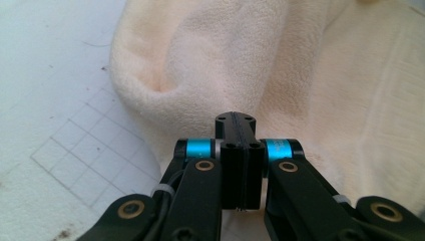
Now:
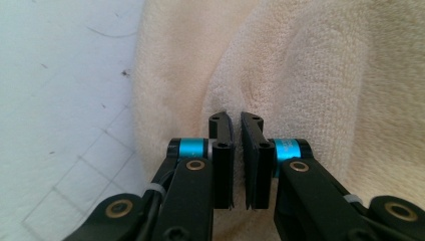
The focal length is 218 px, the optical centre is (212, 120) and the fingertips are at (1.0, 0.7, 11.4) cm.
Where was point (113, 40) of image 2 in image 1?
[98, 48]
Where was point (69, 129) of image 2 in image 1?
[64, 103]
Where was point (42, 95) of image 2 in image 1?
[48, 84]
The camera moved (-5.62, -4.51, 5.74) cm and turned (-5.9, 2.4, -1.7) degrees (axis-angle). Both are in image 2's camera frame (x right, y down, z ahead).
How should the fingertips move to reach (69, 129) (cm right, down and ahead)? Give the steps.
Same point in image 1: (64, 103)
Lens distortion: small
Without the rotation = (64, 103) rotated by (5.9, -2.4, 1.7) degrees = (49, 75)
Shift in y = 75 - 129 = -54 px
Pixels from centre = 75 - 120 = -45 px
Depth = (focal length * move down - pixels from centre * move ahead) / shift = (218 * (-4.51) - (-45) * 5.74) / (-54) = (-983.18 - (-258.3)) / (-54) = -724.88 / (-54) = 13.4 cm
Right of the camera = (x - centre x) * depth / focal length = (69 - 212) * 13.4 / 218 = -8.8 cm
Down from the camera = (y - centre y) * depth / focal length = (129 - 120) * 13.4 / 218 = 0.6 cm
From the fingertips = (right, down, depth) - fingertips = (-8.8, 0.6, 13.4) - (1.0, 0.7, 11.4) = (-9.8, -0.1, 2.0) cm
Would closing now pinch that exact spot? no
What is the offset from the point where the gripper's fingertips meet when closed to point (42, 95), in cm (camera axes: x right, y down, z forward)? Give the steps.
Same point in image 1: (48, 84)
Lens distortion: small
Without the rotation = (48, 84) rotated by (5.9, -2.4, 1.7) degrees = (30, 53)
Shift in y = 53 - 95 = -42 px
Pixels from centre = 53 - 120 = -67 px
Depth = (focal length * move down - pixels from centre * move ahead) / shift = (218 * (-4.51) - (-67) * 5.74) / (-42) = (-983.18 - (-384.58)) / (-42) = -598.6 / (-42) = 14.3 cm
Right of the camera = (x - centre x) * depth / focal length = (42 - 212) * 14.3 / 218 = -11.2 cm
Down from the camera = (y - centre y) * depth / focal length = (95 - 120) * 14.3 / 218 = -1.6 cm
From the fingertips = (right, down, depth) - fingertips = (-11.2, -1.6, 14.3) - (1.0, 0.7, 11.4) = (-12.2, -2.3, 2.9) cm
Would closing now pinch that exact spot? no
